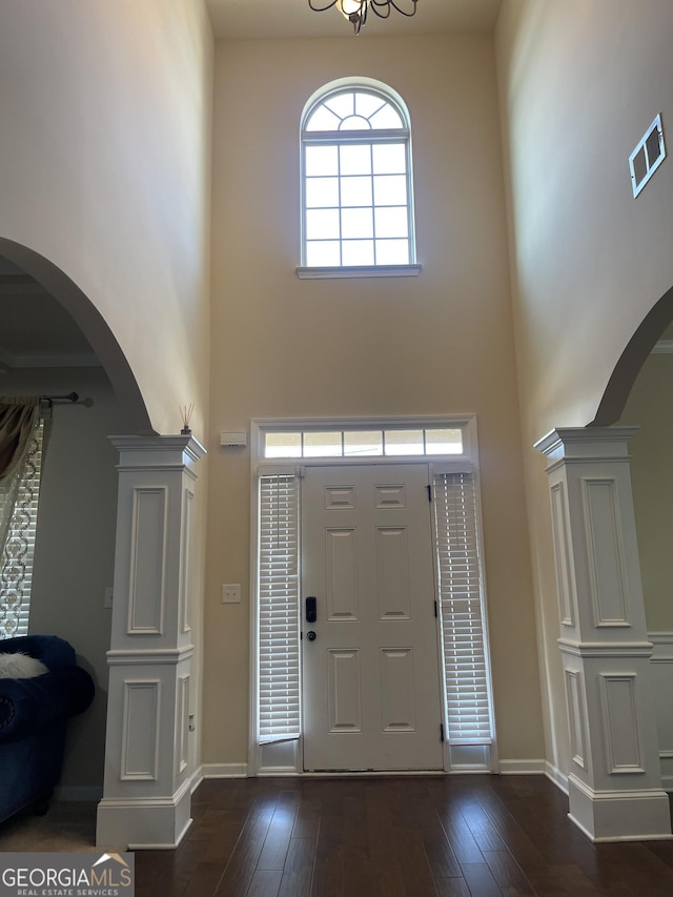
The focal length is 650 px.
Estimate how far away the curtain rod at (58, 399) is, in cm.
435.2
